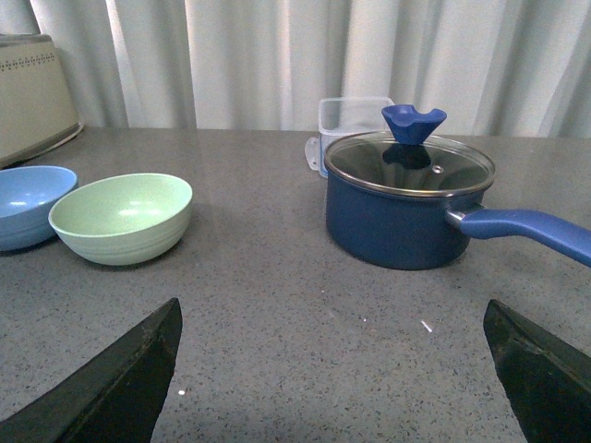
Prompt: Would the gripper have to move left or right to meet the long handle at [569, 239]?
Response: right

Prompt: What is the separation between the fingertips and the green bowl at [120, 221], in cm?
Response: 39.2 cm

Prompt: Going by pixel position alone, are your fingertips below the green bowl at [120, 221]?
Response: yes

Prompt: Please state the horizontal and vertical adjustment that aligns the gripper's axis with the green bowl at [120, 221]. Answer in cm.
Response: left: 21.4 cm, then down: 14.0 cm

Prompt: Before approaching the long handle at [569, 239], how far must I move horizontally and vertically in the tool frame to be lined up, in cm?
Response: right: 17.5 cm, then down: 6.0 cm

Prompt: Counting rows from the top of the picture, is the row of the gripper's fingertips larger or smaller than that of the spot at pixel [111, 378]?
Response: smaller

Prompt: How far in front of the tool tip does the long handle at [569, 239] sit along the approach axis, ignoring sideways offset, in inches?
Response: 5.2 in

